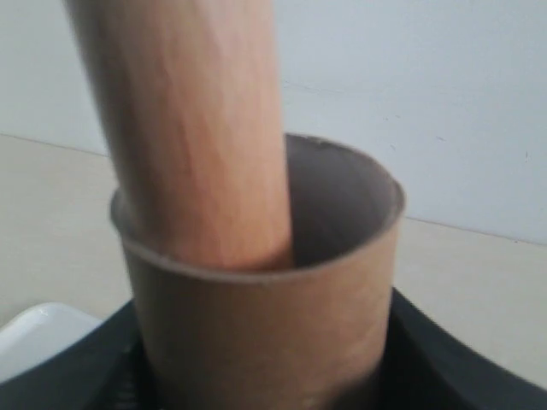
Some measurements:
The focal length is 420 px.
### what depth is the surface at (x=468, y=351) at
It's roughly 78 mm from the lens.

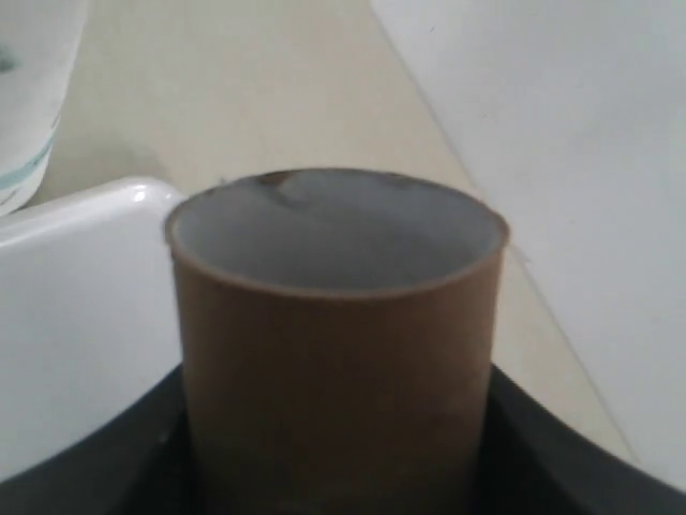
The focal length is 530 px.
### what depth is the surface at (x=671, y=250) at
It's roughly 400 mm from the lens.

